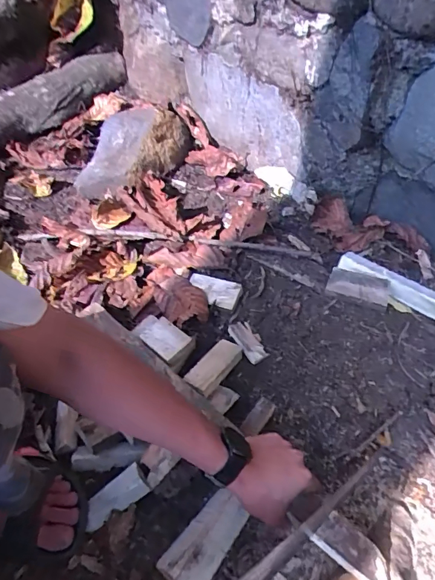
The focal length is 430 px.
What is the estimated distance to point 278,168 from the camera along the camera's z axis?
3.155 ft

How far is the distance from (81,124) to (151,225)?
1.610ft

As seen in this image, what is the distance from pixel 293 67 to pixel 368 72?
0.160 m

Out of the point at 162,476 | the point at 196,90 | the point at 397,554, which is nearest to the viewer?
the point at 397,554

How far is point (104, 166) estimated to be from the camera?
3.304 feet

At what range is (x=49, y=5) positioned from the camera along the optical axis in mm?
1166

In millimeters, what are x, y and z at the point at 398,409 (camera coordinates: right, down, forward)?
(267, 177, 638)

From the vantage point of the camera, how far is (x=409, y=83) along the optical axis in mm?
692

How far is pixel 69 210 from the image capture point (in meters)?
0.987

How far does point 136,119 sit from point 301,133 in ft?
1.430

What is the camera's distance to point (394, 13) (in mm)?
674

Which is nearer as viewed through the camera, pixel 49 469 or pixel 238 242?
pixel 49 469

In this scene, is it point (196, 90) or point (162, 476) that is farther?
point (196, 90)

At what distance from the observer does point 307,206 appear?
34.77 inches

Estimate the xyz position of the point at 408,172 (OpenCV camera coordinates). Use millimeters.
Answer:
(336, -206, 760)

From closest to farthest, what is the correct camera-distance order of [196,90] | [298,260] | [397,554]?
1. [397,554]
2. [298,260]
3. [196,90]

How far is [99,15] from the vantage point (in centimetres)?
122.1

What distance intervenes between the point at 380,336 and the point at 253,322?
21.2 centimetres

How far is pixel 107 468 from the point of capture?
60.4 cm

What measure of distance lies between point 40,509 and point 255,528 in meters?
0.274

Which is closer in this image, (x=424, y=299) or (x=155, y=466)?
(x=155, y=466)

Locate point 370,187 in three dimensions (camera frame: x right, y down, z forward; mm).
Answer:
(291, -195, 825)

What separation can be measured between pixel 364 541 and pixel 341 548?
26 millimetres
